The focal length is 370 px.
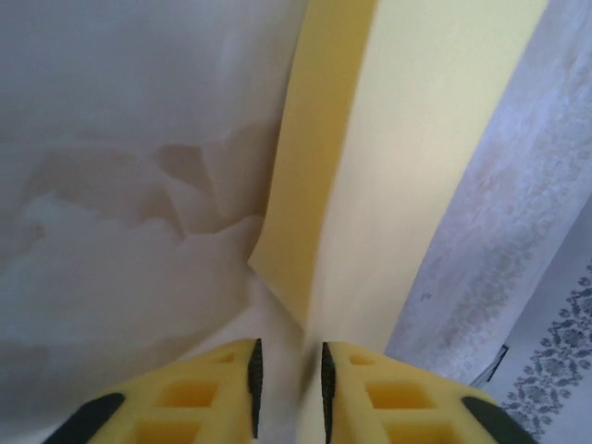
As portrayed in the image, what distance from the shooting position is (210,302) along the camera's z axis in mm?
95

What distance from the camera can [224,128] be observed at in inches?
2.95

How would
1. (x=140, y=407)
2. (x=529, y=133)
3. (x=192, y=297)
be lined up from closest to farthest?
(x=140, y=407)
(x=192, y=297)
(x=529, y=133)

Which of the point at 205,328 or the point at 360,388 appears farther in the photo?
the point at 205,328

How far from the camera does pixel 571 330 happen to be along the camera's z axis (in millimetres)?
574

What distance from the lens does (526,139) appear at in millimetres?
208

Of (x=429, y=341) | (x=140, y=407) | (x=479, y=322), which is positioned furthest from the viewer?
(x=479, y=322)

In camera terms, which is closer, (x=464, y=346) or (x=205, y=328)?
(x=205, y=328)

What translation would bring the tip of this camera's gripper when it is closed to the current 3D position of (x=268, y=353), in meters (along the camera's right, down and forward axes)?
(-0.008, 0.010, 0.031)

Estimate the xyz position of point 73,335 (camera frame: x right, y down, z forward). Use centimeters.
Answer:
(-4.4, 2.2, 7.3)

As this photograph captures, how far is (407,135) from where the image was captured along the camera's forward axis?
0.341 ft

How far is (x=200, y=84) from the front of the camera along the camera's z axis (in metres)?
0.068

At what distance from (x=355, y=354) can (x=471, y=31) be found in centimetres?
9.7

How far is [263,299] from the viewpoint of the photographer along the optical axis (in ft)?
0.357

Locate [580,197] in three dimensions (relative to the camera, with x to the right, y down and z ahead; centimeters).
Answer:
(35.6, -3.4, 44.1)

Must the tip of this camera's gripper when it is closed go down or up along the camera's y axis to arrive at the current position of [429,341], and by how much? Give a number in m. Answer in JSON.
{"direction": "down", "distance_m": 0.049}

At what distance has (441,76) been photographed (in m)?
0.103

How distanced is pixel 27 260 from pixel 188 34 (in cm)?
4.7

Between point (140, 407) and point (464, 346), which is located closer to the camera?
point (140, 407)

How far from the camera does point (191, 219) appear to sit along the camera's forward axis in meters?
0.080

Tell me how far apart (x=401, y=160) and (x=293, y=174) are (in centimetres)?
4.1

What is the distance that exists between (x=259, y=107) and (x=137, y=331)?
5.8 cm

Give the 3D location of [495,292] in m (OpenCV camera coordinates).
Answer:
(0.196, 0.065, 0.345)

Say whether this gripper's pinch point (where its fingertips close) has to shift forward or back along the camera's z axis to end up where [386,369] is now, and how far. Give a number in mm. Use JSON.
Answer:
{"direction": "back", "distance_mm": 20}

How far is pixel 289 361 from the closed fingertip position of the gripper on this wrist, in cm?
4.6

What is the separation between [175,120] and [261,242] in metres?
0.038

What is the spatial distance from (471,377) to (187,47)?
566mm
